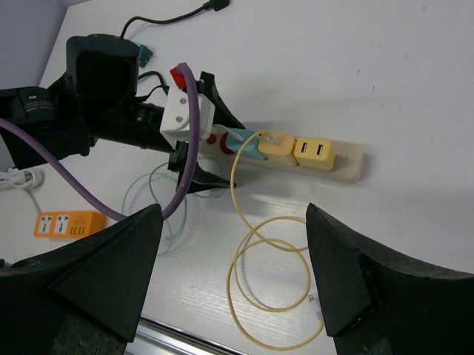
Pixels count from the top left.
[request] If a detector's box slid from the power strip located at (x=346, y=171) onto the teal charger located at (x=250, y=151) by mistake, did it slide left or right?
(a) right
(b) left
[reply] (b) left
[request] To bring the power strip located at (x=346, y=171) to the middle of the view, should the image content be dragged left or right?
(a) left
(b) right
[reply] (a) left
